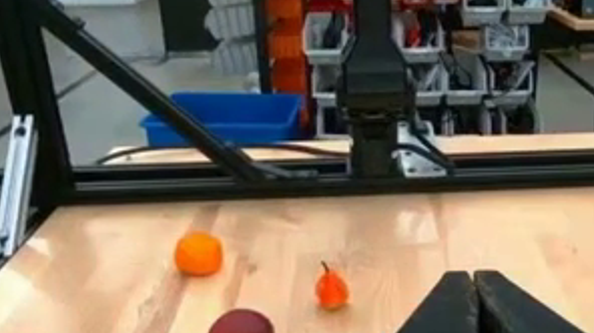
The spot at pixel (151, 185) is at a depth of 779 mm.
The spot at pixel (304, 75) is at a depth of 2859 mm.
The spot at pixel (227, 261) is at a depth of 639 mm.
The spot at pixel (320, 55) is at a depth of 2416 mm.
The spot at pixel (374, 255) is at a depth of 622 mm.
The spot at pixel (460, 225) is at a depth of 664 mm.
